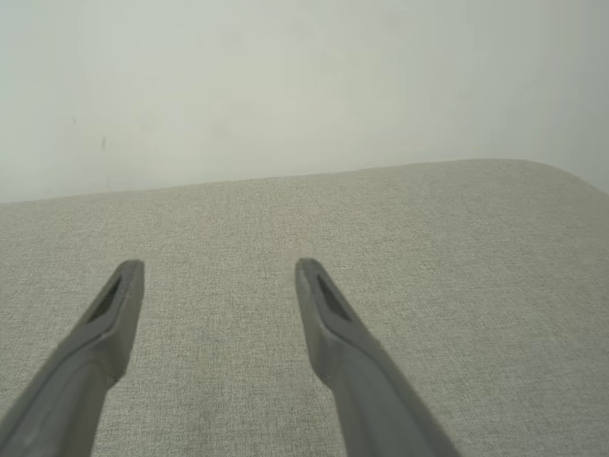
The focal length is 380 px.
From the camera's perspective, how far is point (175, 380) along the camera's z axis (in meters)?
0.196

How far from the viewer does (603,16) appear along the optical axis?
1.786ft

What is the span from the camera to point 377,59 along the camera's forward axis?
1.717 ft

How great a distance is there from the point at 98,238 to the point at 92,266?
42mm

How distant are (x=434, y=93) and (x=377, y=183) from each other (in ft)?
0.769

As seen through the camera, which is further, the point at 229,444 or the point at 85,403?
the point at 229,444

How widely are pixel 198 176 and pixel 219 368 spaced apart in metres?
0.412

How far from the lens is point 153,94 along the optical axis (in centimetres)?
49.2

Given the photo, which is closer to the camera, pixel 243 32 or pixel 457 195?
pixel 457 195

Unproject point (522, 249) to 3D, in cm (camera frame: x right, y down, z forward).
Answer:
(15.8, 1.5, 31.2)

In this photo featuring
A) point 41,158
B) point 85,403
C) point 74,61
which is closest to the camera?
point 85,403

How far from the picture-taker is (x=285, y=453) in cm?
17.5

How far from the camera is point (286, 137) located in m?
0.557

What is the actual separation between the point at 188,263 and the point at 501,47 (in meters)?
0.506

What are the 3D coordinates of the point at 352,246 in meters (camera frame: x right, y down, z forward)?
(0.035, 0.014, 0.301)

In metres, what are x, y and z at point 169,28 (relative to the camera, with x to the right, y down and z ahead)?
(-0.168, -0.253, 0.455)

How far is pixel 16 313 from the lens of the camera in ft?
0.733

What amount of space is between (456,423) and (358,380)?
0.150 metres

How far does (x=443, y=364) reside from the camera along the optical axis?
22.1 cm

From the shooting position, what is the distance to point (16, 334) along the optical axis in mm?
210

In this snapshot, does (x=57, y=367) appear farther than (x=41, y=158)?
No

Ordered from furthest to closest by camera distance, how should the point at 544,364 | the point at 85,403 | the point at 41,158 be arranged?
1. the point at 41,158
2. the point at 544,364
3. the point at 85,403

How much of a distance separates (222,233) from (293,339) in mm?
120
